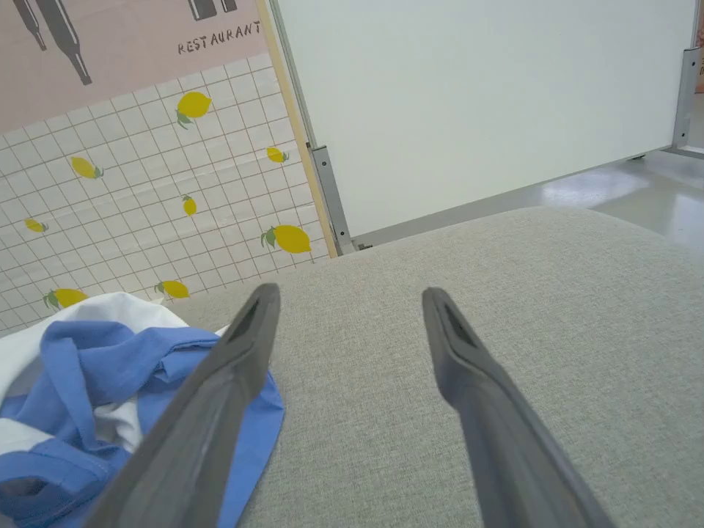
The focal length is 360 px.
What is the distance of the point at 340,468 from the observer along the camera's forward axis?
0.189 m

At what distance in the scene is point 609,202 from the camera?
3.853 feet

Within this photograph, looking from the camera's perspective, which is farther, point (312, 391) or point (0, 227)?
point (0, 227)

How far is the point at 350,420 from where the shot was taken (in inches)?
8.43

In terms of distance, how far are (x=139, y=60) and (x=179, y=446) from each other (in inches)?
34.27

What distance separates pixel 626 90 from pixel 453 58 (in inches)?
21.51

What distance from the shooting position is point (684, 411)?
0.195 m

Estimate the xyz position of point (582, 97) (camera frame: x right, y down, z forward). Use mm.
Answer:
(660, -478, 1034)

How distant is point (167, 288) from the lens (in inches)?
36.44

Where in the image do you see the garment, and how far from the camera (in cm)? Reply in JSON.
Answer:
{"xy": [53, 388], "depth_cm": 19.4}

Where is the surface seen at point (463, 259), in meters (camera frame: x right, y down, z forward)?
(0.111, -0.004, 0.364)

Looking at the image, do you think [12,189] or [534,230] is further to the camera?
[12,189]

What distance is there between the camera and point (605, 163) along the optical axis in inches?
45.14

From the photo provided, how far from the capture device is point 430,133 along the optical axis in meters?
1.013

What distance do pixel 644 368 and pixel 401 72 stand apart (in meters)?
0.900

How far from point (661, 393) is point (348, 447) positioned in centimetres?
18.2

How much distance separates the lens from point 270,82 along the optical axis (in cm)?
75.2

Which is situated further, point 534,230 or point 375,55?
point 375,55
